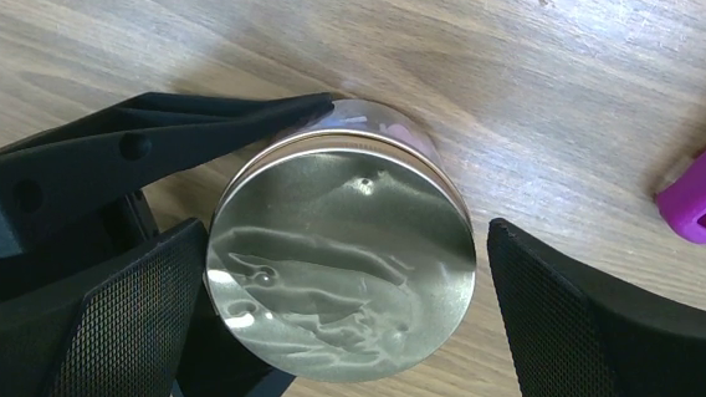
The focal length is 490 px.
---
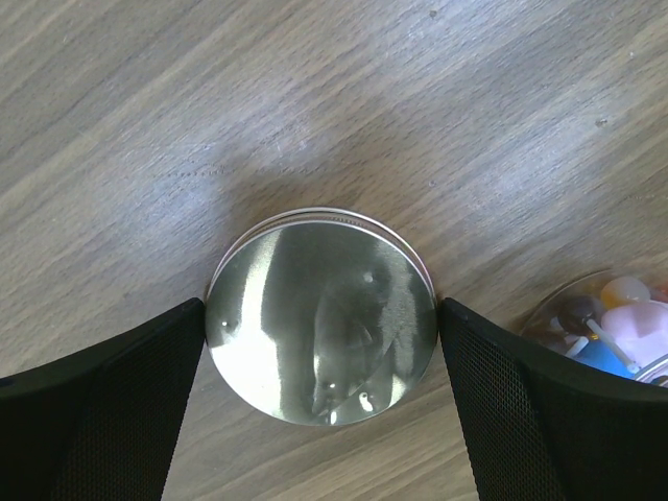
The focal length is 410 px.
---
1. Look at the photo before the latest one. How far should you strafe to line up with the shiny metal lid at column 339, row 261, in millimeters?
Left by 1 millimetre
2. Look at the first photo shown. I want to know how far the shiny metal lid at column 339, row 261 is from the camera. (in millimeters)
149 millimetres
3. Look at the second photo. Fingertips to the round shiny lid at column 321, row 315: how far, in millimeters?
11 millimetres
